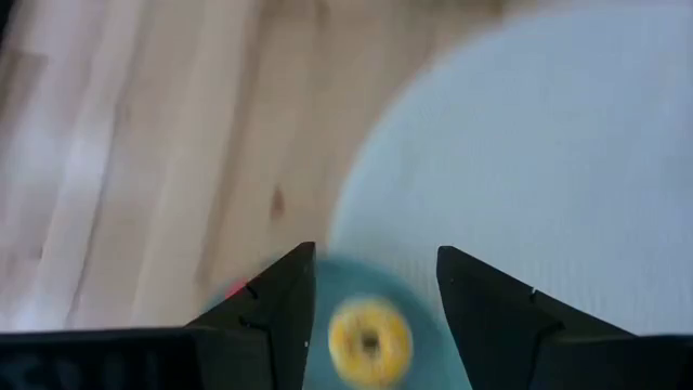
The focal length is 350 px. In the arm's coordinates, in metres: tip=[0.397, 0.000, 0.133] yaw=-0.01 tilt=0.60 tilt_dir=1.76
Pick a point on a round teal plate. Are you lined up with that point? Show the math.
Round teal plate: pixel (348, 280)
Spot straight below the gripper: (391, 270)
Offset right in the image ≈ -0.028 m
Offset up in the image ≈ -0.005 m
Image right, in the arm's axes = (cos(yaw), sin(yaw)) = (cos(-0.01), sin(-0.01)) = (1.000, -0.010)
Image up, in the arm's axes = (-sin(yaw), cos(yaw)) = (0.010, 1.000)
Move = offset right · image right + offset up · image up = -0.028 · (1.000, -0.010) + (-0.005) · (0.010, 1.000) = (-0.028, -0.005) m
Goal = tip + move = (0.397, 0.000) + (-0.028, -0.005) = (0.369, -0.005) m
Distance to move = √((-0.028)² + (-0.005)²) = 0.028 m
Lined up (within 0.02 m)? 0.028 ≥ 0.02, so no
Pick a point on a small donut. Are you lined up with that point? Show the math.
Small donut: pixel (369, 337)
Spot straight below the gripper: (391, 270)
Offset right in the image ≈ -0.014 m
Offset up in the image ≈ -0.039 m
Image right, in the arm's axes = (cos(yaw), sin(yaw)) = (cos(-0.01), sin(-0.01)) = (1.000, -0.010)
Image up, in the arm's axes = (-sin(yaw), cos(yaw)) = (0.010, 1.000)
Move = offset right · image right + offset up · image up = -0.014 · (1.000, -0.010) + (-0.039) · (0.010, 1.000) = (-0.014, -0.039) m
Goal = tip + move = (0.397, 0.000) + (-0.014, -0.039) = (0.383, -0.039) m
Distance to move = √((-0.014)² + (-0.039)²) = 0.041 m
Lined up (within 0.02 m)? 0.041 ≥ 0.02, so no
